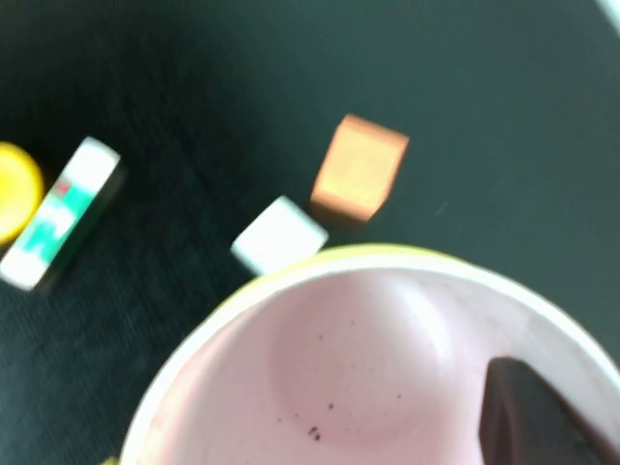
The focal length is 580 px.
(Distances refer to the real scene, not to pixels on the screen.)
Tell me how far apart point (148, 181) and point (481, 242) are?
0.626 ft

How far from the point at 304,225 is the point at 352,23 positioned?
12.8 cm

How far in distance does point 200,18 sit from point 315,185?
12.1cm

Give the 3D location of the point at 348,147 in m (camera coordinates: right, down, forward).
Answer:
(0.026, -0.052, 0.329)

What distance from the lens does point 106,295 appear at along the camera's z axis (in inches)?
12.51

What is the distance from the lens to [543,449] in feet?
0.267

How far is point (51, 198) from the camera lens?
316 millimetres

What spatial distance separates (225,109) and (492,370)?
26.2 centimetres

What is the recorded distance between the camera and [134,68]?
339mm

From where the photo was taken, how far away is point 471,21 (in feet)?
1.170

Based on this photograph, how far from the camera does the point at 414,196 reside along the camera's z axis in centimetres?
33.5

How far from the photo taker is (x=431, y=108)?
1.131 ft

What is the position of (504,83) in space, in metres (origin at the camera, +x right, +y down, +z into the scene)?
(0.120, -0.092, 0.350)

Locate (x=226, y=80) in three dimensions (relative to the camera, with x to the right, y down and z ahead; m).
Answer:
(-0.044, -0.092, 0.342)

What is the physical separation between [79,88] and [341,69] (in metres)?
0.151

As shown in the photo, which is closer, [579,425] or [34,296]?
[579,425]

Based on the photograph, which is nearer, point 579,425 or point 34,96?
point 579,425

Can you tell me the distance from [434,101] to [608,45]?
4.55 inches

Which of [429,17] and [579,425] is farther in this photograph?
[429,17]

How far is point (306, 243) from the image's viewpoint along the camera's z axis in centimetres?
32.4

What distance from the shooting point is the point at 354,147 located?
32.9cm
